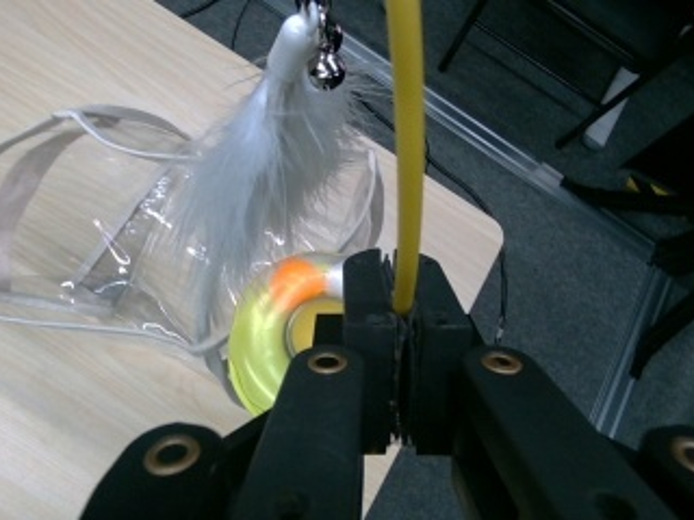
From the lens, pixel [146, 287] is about 18.9 inches away.
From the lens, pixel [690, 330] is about 52.8 inches away.
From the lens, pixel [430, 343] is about 3.2 inches away.
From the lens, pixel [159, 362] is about 18.3 inches away.
